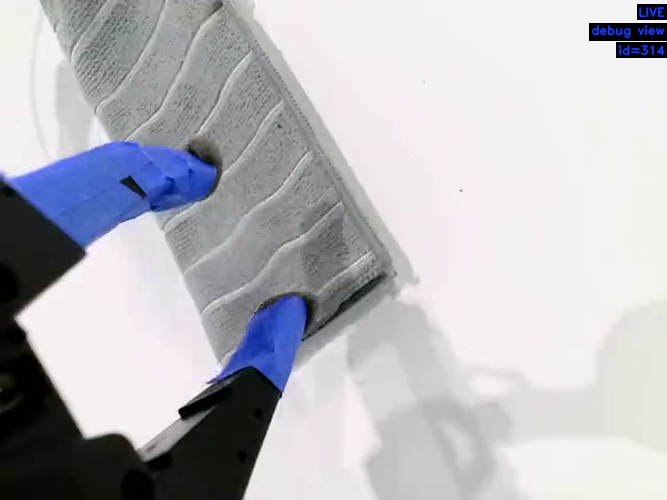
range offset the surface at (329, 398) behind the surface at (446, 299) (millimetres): 37
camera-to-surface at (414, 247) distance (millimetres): 187
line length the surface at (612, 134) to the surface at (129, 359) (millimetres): 277
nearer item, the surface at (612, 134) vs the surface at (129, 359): surface at (612, 134)
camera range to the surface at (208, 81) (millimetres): 196
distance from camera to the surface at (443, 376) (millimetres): 189
